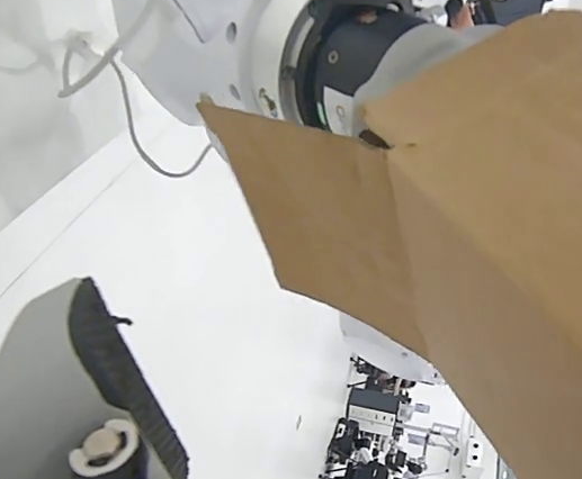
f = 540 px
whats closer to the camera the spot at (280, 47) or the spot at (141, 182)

The spot at (280, 47).

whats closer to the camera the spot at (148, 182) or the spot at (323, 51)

The spot at (323, 51).

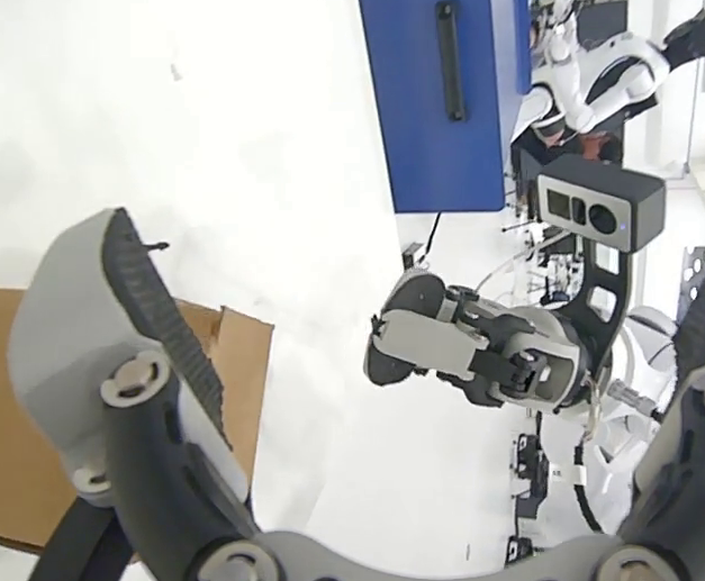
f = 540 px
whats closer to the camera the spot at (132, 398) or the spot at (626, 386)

The spot at (132, 398).

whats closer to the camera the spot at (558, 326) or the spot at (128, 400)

The spot at (128, 400).

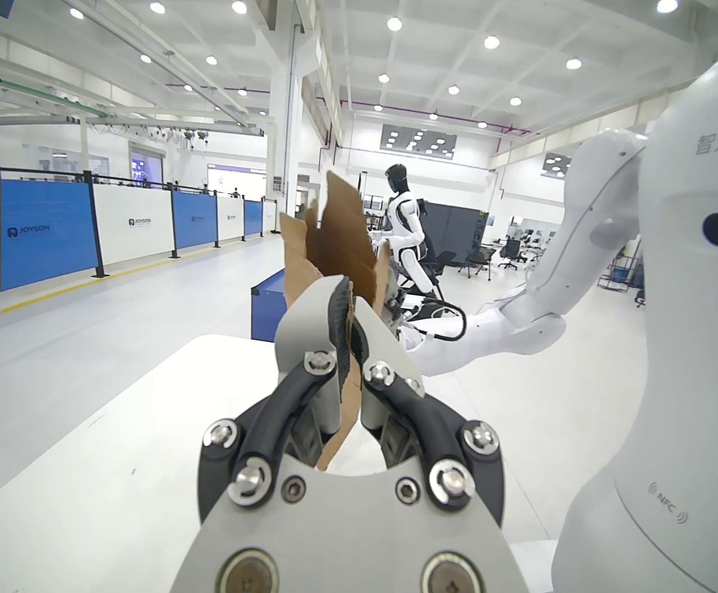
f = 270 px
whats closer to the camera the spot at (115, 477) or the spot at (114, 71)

The spot at (115, 477).

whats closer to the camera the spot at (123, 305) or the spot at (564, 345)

The spot at (123, 305).

